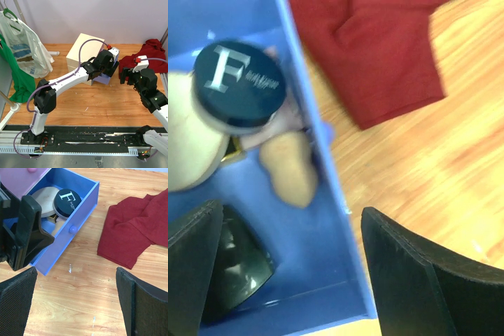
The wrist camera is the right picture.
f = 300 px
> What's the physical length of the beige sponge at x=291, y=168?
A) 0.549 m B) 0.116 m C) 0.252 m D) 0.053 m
D)
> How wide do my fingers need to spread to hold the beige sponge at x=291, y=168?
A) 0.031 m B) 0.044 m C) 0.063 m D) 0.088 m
A)
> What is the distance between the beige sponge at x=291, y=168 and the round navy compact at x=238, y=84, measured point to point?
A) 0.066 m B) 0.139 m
A)
